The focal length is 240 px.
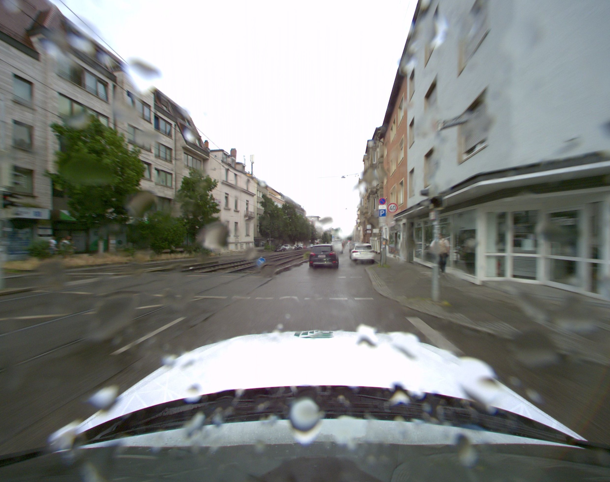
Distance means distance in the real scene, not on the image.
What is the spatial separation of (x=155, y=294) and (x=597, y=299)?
1107 cm

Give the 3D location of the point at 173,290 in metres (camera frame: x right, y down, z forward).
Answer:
(-4.57, 1.69, 8.39)

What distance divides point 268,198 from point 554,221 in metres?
52.7

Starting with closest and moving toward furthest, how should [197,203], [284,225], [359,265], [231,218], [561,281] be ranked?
[561,281], [359,265], [197,203], [231,218], [284,225]

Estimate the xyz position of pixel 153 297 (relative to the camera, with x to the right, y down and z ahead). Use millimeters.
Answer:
(-4505, 1666, 7158)

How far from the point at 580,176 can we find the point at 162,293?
11.1m

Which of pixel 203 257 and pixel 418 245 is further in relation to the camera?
pixel 203 257

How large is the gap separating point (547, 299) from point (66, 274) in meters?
22.1

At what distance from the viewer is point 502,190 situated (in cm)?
596

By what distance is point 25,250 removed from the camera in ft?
49.4

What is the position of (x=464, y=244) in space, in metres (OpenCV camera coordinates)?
(5.74, 0.11, 8.39)

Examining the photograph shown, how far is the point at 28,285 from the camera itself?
10.6 m

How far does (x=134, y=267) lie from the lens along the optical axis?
1948 centimetres

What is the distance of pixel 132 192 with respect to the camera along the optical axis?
1791cm

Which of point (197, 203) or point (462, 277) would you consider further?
point (197, 203)

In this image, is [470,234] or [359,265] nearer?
[470,234]

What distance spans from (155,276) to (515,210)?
47.5 ft

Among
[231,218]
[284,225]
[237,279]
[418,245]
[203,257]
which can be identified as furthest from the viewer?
[284,225]

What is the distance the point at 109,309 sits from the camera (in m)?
5.97

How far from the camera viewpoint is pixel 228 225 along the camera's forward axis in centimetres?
3825

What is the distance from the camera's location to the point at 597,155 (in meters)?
4.09

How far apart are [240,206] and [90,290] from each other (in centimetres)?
3471

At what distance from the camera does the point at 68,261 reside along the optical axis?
16164 mm
